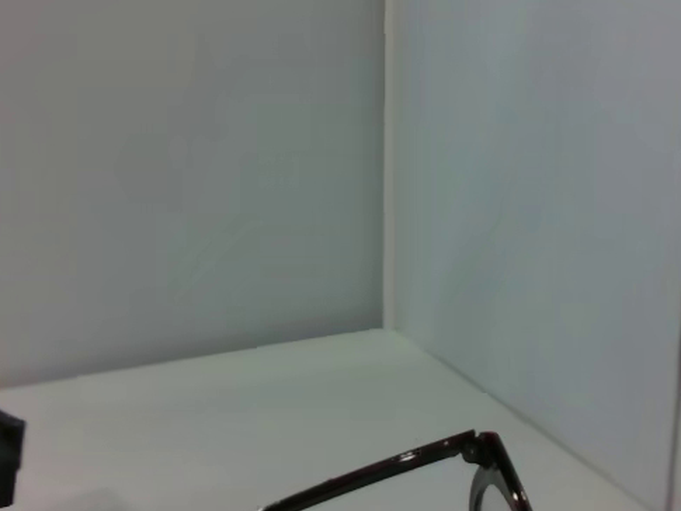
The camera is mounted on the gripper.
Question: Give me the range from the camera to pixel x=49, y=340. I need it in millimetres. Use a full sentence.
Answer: Pixel x=49, y=340 is at a depth of 774 millimetres.

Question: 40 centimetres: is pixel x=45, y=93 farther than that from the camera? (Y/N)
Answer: Y

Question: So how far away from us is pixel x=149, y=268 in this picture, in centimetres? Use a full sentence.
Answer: Looking through the camera, pixel x=149, y=268 is about 79.2 centimetres away.

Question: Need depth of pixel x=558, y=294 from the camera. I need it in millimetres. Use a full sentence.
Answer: In camera coordinates, pixel x=558, y=294 has a depth of 635 millimetres.

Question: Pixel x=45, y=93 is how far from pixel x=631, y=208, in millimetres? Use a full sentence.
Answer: In the real scene, pixel x=631, y=208 and pixel x=45, y=93 are separated by 466 millimetres, point to point.

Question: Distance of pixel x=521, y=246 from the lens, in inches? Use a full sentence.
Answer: Looking through the camera, pixel x=521, y=246 is about 26.4 inches away.

